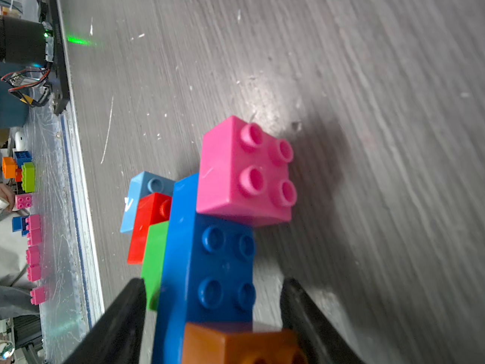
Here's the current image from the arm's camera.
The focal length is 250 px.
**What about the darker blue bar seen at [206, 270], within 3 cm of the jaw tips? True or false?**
True.

